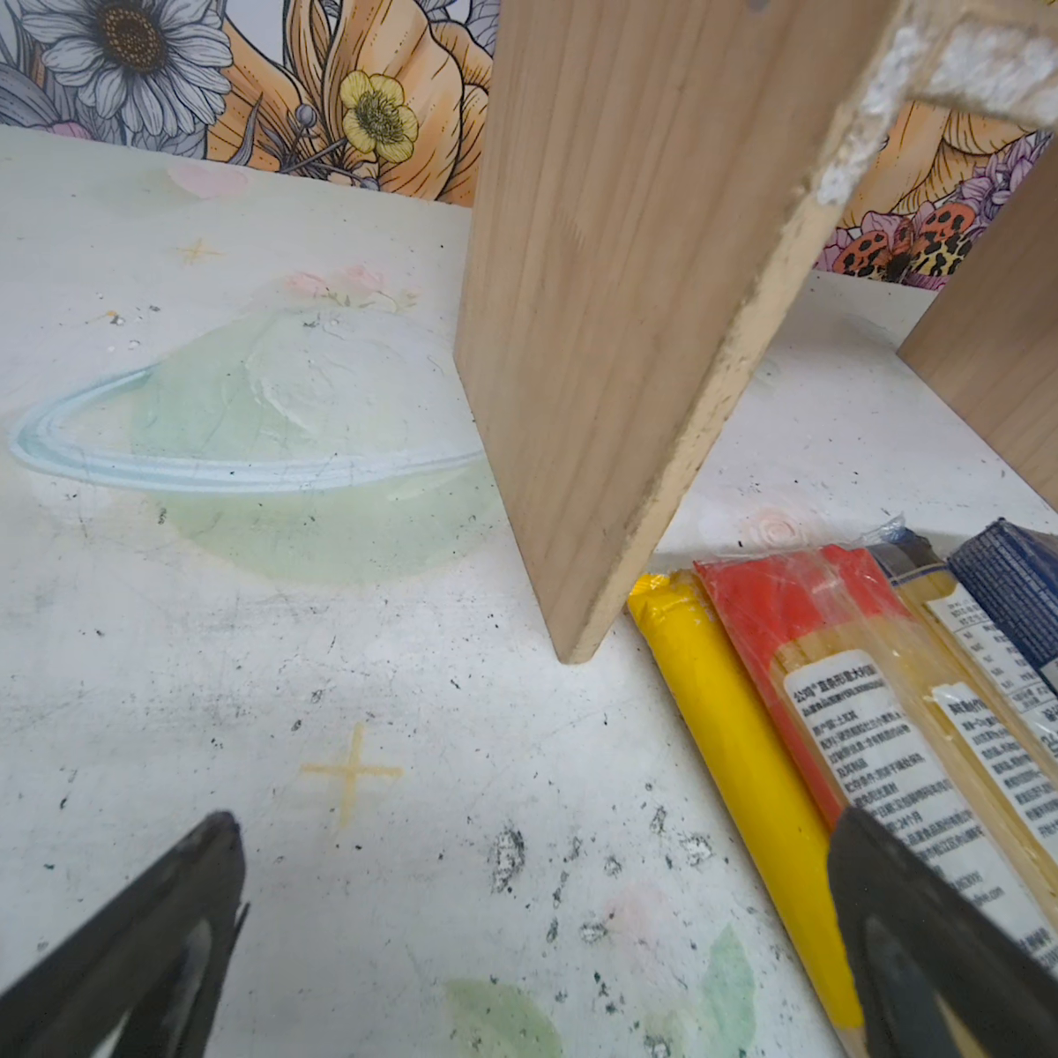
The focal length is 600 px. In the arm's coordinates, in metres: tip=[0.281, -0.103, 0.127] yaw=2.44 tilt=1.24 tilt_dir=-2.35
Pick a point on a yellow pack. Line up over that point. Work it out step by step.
Yellow pack: pixel (721, 713)
Spot straight below the gripper: (446, 979)
Error right in the picture ≈ 0.091 m
Error up in the picture ≈ 0.073 m
Picture right, in the arm's axes = (cos(yaw), sin(yaw)) = (cos(2.44), sin(2.44)) = (-0.764, 0.645)
Picture up, in the arm's axes = (-sin(yaw), cos(yaw)) = (-0.645, -0.764)
Move = error right × picture right + error up × picture up = 0.091 × (-0.764, 0.645) + 0.073 × (-0.645, -0.764) = (-0.117, 0.003) m
Target = tip + move = (0.281, -0.103) + (-0.117, 0.003) = (0.164, -0.100) m
Distance to move = √((-0.117)² + 0.003²) = 0.117 m
Already lined up (within 0.02 m)? 0.117 ≥ 0.02, so no
